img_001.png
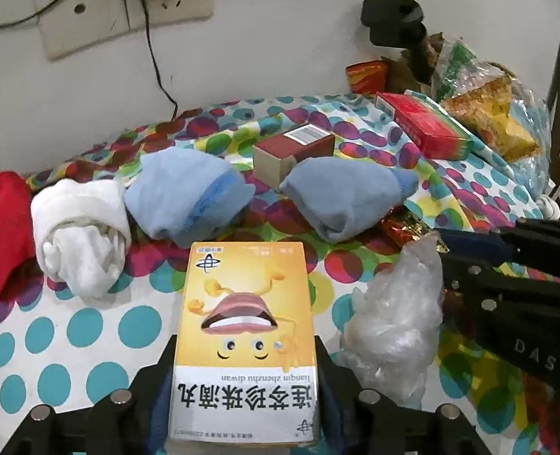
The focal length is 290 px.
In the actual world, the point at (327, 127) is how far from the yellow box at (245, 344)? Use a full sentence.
The distance of the point at (327, 127) from the yellow box at (245, 344) is about 0.240 m.
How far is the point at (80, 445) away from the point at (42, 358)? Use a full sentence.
From the point at (80, 445) to the point at (42, 358) it is 0.092 m.
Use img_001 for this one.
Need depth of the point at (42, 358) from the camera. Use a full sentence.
By my estimate, the point at (42, 358) is 0.102 m from the camera.
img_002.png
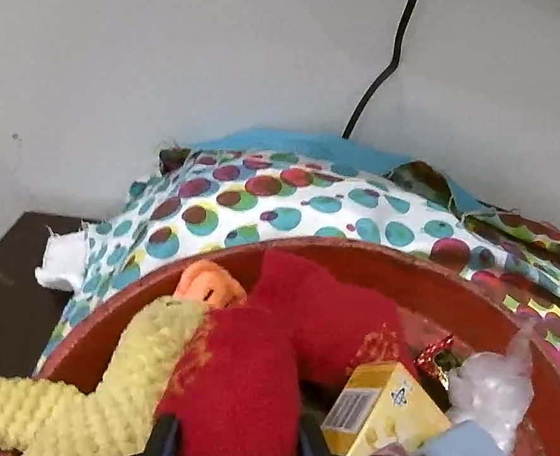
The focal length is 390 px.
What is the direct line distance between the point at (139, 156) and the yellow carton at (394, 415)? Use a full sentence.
The vector from the point at (139, 156) to the yellow carton at (394, 415) has a length of 0.414 m.
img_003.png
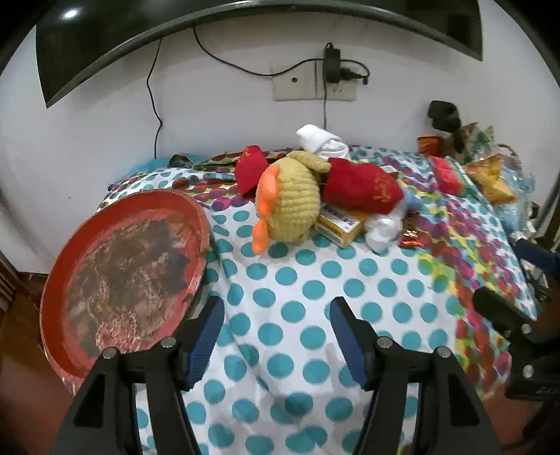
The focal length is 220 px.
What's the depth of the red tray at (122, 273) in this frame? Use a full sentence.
The red tray at (122, 273) appears at a camera distance of 0.251 m.
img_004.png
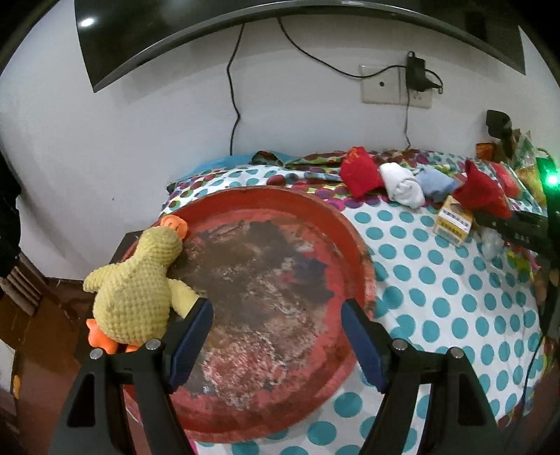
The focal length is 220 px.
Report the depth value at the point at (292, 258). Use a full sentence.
From the lens, the point at (292, 258) is about 0.258 m away.
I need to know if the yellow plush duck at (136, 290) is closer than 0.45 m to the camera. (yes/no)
Yes
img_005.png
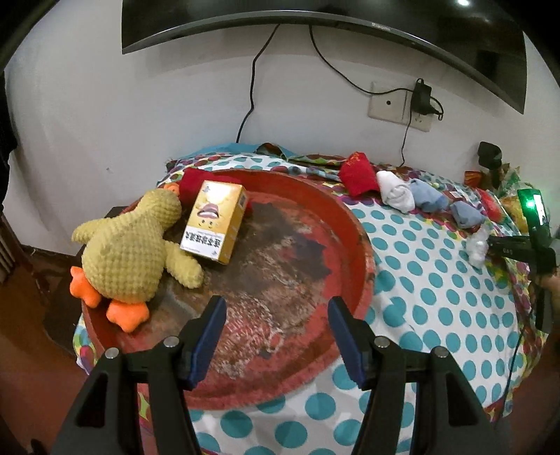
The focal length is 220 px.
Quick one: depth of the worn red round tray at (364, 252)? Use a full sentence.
From where the picture was taken, the worn red round tray at (364, 252) is about 0.200 m away.
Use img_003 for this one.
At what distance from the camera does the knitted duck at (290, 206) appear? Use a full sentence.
The knitted duck at (290, 206) is at a depth of 0.205 m.
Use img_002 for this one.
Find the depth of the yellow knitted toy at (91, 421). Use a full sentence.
The picture puts the yellow knitted toy at (91, 421) at a depth of 0.118 m.
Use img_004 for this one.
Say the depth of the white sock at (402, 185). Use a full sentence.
The white sock at (402, 185) appears at a camera distance of 0.264 m.
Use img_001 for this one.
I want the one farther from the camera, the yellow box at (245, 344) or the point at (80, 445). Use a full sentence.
Out of the yellow box at (245, 344) and the point at (80, 445), the one further from the camera is the yellow box at (245, 344).
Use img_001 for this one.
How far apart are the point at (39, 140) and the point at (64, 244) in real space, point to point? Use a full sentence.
A straight line from the point at (39, 140) to the point at (64, 244) would be 0.207 m long.
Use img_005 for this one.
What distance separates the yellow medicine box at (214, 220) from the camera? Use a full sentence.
The yellow medicine box at (214, 220) is at a depth of 0.219 m.
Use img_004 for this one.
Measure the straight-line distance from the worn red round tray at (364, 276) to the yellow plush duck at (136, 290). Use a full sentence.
From the worn red round tray at (364, 276) to the yellow plush duck at (136, 290) it is 0.223 m.
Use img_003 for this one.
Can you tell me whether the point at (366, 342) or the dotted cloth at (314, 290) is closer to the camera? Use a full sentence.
Of the point at (366, 342) and the dotted cloth at (314, 290), the one in front from the camera's view is the point at (366, 342).
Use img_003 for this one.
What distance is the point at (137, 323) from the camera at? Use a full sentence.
In camera coordinates, the point at (137, 323) has a depth of 0.201 m.
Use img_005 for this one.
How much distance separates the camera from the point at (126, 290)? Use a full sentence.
The estimated depth of the point at (126, 290) from the camera is 0.156 m.
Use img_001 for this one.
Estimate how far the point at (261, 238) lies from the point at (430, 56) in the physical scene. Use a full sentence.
A straight line from the point at (430, 56) to the point at (261, 238) would be 0.405 m long.
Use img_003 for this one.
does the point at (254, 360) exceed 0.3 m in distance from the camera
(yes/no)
No
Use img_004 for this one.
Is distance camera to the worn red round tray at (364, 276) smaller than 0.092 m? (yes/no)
No
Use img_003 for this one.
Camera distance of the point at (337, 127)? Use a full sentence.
The range from the camera to the point at (337, 127) is 0.410 m.
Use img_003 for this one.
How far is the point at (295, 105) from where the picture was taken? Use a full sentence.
Relative to the camera, the point at (295, 105) sits at a depth of 0.373 m.
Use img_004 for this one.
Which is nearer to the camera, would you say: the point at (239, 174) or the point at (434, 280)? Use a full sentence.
Between the point at (239, 174) and the point at (434, 280), the lens is nearest to the point at (434, 280).
